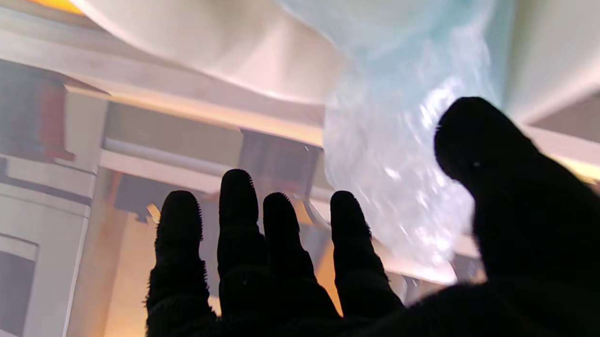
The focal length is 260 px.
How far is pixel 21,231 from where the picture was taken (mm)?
The depth is 413 millimetres.
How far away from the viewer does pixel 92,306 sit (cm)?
I'd say 40.8 centimetres.
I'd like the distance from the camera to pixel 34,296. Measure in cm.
The depth is 41.5 centimetres.
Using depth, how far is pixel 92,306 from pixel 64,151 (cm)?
Roughly 24.9 centimetres.
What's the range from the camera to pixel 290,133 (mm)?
It's roughly 383 millimetres from the lens.
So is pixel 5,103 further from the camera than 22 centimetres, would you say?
yep
